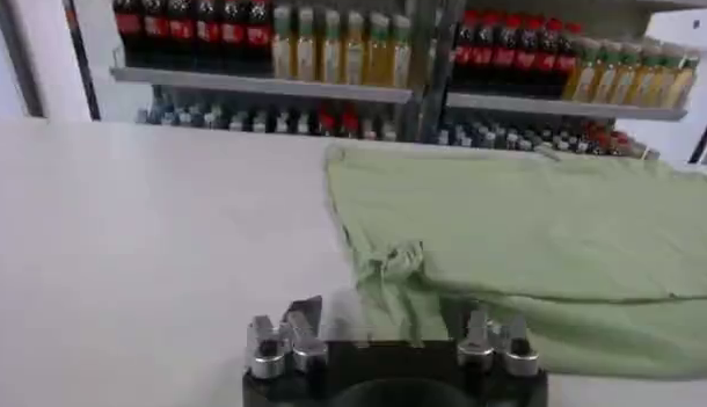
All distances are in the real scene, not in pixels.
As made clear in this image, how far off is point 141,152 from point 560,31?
1.268 m

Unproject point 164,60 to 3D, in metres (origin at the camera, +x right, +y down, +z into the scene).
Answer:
(-0.555, -0.417, 1.133)

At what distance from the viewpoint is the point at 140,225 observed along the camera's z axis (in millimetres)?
312

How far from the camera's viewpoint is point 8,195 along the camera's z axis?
334mm

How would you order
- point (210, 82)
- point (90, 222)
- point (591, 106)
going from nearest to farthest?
point (90, 222) < point (210, 82) < point (591, 106)

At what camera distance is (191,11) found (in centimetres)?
108.2

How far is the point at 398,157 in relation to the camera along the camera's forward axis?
50.0 centimetres

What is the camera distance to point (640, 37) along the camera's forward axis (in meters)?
1.429

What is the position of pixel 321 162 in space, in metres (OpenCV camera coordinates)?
(-0.038, -0.048, 0.462)

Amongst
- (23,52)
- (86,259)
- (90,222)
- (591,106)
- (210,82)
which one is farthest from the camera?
(23,52)

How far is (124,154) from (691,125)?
8.200ft

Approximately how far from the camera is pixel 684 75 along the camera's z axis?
1.264 meters

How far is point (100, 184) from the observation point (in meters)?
0.366

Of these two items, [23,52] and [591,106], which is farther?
[23,52]

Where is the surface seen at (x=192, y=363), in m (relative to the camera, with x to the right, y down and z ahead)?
(-0.086, 0.086, 0.203)

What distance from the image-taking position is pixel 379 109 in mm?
1415

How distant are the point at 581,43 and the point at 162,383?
1473mm

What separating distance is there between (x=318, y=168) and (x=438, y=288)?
22.2cm

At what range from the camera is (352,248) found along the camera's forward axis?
30.9 cm

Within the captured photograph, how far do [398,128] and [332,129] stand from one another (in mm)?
253

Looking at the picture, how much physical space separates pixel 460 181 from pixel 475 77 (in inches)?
36.03

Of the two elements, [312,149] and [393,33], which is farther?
[393,33]

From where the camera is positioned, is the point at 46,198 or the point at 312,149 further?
the point at 312,149
